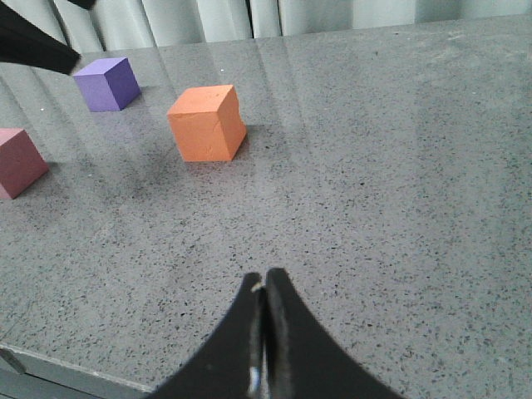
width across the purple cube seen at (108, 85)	8.3 centimetres
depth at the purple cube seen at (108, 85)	61.0 centimetres
